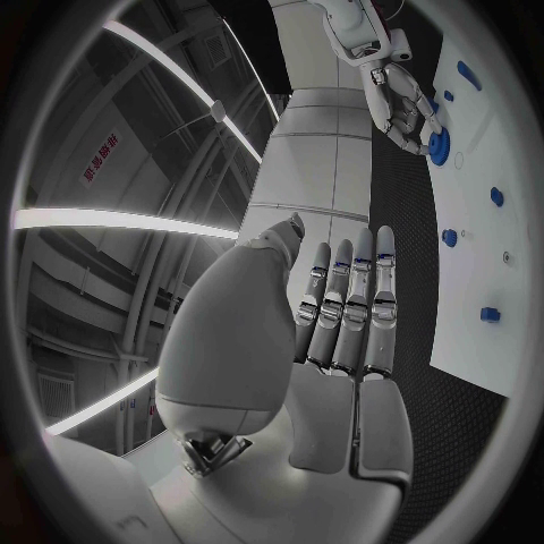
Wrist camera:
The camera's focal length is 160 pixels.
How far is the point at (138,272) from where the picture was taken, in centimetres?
155 cm
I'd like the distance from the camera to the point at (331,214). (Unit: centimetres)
115 cm
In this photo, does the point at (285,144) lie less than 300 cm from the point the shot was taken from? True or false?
true
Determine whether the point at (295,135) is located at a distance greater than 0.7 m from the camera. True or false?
true
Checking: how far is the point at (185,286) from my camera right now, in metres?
2.58 m
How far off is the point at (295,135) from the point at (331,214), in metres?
1.06 m
